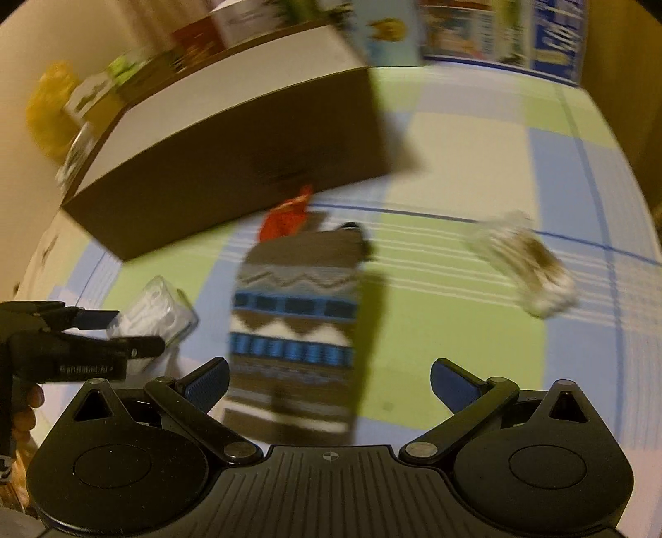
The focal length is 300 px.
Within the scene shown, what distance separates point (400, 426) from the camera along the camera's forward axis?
18.0cm

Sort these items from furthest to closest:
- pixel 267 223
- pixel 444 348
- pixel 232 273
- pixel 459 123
1. pixel 459 123
2. pixel 232 273
3. pixel 267 223
4. pixel 444 348

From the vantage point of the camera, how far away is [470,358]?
0.624 ft

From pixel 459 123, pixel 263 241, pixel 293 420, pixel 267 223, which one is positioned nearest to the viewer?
pixel 293 420

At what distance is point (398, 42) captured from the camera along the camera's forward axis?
37.1 cm

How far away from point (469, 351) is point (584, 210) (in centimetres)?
19.4

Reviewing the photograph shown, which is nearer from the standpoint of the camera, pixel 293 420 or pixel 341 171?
pixel 293 420

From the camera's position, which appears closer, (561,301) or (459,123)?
(561,301)

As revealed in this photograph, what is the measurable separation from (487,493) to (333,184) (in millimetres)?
286

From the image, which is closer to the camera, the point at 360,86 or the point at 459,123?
the point at 360,86

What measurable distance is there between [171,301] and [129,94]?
44.33 inches

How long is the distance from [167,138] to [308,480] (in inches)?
10.21

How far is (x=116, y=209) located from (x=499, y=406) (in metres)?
0.34

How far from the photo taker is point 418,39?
0.36 metres

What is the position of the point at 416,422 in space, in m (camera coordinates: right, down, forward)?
(0.055, 0.088, 0.178)

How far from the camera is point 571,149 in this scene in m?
0.26

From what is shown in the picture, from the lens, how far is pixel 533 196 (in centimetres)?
23.9

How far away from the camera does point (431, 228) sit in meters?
0.25

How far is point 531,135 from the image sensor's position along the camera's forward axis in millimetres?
277

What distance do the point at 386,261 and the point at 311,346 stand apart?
10.0 cm

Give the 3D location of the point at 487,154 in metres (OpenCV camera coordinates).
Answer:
(0.166, -0.139, 0.276)

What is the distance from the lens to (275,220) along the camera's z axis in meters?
0.25

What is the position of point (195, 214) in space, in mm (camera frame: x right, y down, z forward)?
(-138, -73, 291)
